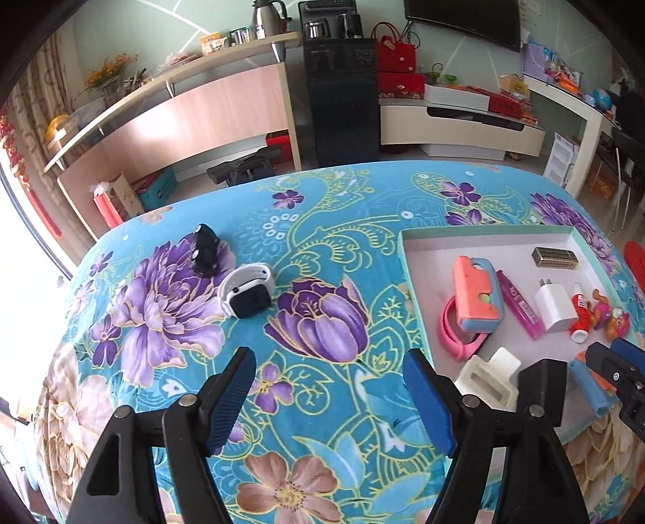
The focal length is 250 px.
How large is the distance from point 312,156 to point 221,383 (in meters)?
1.483

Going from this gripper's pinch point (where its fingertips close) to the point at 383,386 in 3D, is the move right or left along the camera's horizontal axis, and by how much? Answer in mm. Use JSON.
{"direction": "right", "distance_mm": 43}

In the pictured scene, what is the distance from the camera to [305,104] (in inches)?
44.96

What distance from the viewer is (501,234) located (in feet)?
0.767

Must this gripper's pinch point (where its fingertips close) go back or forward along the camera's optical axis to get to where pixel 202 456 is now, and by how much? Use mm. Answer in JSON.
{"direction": "back", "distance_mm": 81}

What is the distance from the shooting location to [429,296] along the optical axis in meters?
0.215

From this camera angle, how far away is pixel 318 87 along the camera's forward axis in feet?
2.813

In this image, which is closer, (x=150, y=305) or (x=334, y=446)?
(x=334, y=446)

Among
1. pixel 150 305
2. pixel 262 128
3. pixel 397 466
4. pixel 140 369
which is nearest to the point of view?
pixel 397 466

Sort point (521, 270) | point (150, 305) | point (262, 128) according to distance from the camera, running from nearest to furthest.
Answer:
point (521, 270), point (150, 305), point (262, 128)

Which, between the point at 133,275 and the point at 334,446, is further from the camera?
the point at 133,275

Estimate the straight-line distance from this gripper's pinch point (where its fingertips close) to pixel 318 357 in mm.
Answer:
71

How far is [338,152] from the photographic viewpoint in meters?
1.138

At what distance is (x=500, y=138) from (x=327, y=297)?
1671mm

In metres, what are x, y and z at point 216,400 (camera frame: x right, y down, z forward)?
(-0.037, 0.039, 0.071)

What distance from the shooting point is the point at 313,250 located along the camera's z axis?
10.54 inches

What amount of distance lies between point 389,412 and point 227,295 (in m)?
0.163

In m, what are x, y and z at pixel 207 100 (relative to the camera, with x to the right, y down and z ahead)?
(-0.629, -0.962, 0.916)

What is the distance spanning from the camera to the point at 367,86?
0.860 m

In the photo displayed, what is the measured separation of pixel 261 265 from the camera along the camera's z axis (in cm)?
23.8

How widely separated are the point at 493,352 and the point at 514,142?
176.4 cm

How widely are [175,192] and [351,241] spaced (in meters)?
1.576

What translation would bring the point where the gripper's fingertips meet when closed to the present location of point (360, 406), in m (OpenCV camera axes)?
(0.025, 0.056, 0.036)

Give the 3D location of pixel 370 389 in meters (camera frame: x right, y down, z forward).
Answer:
(0.033, 0.080, 0.175)

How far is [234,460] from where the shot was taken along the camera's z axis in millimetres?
143

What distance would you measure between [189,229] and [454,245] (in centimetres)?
35.2

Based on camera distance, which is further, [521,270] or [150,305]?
[150,305]
